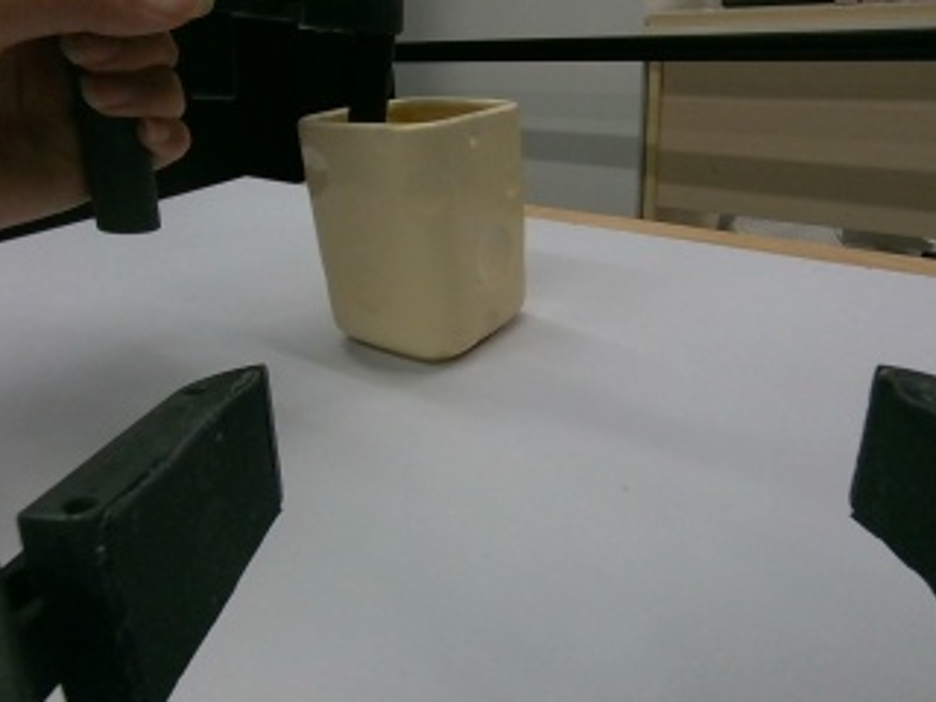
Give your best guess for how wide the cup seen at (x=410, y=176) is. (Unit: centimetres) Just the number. 9.5
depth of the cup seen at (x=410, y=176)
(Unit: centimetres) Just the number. 25.5
